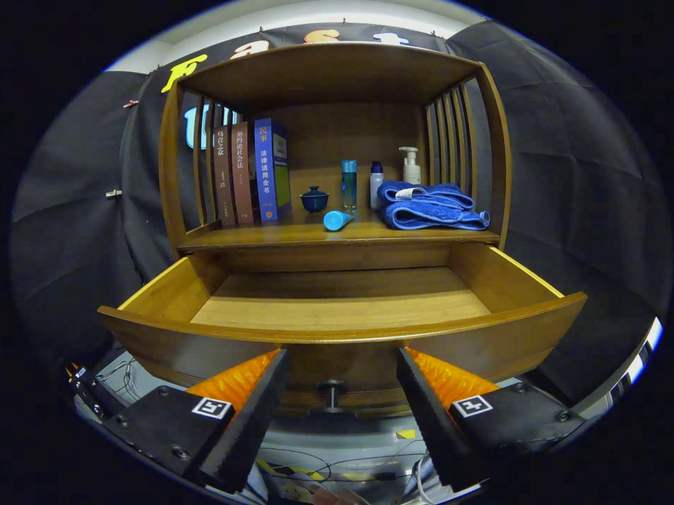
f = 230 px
Q1. Compute the depth of the tall blue bottle at (x=348, y=184) in camera coordinates. I need it in cm. Leave out the unit.
A1. 53.0

Q2. Taking depth into account, what's the distance between the countertop at (x=283, y=234) and the dark blue lidded cup at (x=314, y=198), in cm? Leave out the unit.
A2. 21.1

Q3. The pump bottle at (x=410, y=166) and the light blue tube at (x=337, y=219): which is further from the camera?
A3. pump bottle

Q4. I'd like the distance from the camera to the dark blue lidded cup at (x=314, y=198). I need it in cm. Leave out the unit.
A4. 53.7

Q5. Is distance camera to the surface at (x=508, y=353) smaller than 27 cm?
A5. yes

Q6. Let me know the depth of the folded blue towel at (x=430, y=205). I need it in cm. Leave out the unit.
A6. 34.6

Q7. Of the countertop at (x=283, y=234) and the surface at (x=163, y=266), which lies nearer to the camera?
A7. countertop at (x=283, y=234)

Q8. Could you estimate how far the surface at (x=269, y=354) is from the camera, in cm? Leave out the unit.
A8. 12.8

